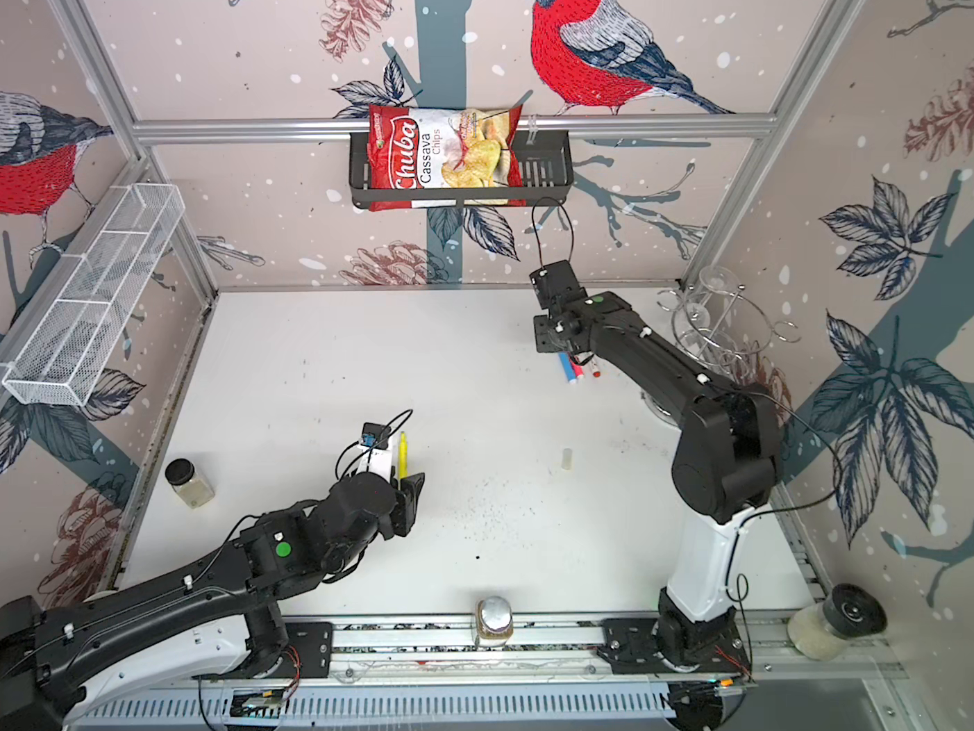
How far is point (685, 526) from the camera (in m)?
0.599
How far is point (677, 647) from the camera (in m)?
0.663
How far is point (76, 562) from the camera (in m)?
0.809
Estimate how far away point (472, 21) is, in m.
0.844
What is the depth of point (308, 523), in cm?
57.8
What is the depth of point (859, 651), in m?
0.744
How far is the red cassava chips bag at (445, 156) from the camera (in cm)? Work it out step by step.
Opposite edges: (443, 107), (447, 206)
True size ≈ 16.5 cm
Apparent size = √((447 - 443)² + (206 - 107)²) = 99 px
Focal length ≈ 500 px
Depth = focal length × true size / apparent size = 500 × 16.5 / 99 = 83.3 cm
